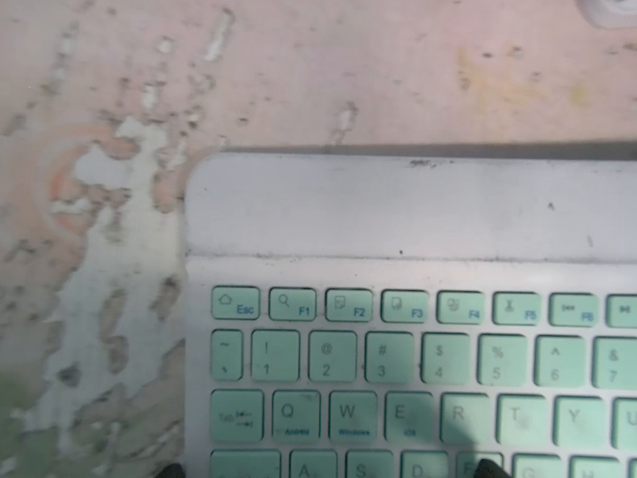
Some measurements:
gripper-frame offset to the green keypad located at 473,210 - right: 0.041 meters, up: 0.063 meters, forward: 0.028 meters
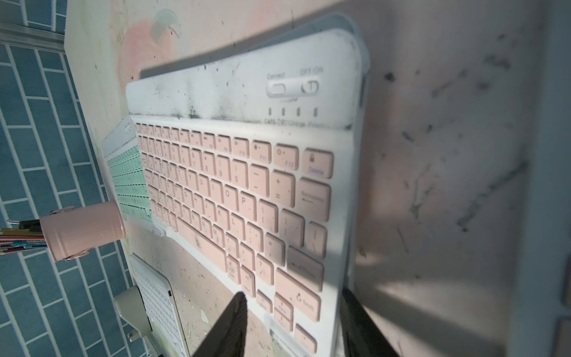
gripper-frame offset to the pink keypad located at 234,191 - left: 0.033 meters, up: 0.031 meters, forward: 0.043 meters
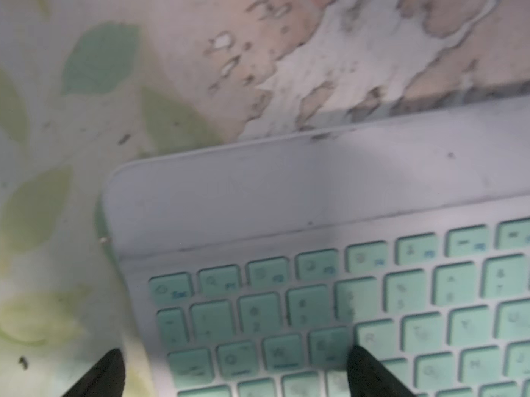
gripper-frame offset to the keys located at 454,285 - right: 0.077 meters, up: 0.021 meters, forward: 0.006 meters
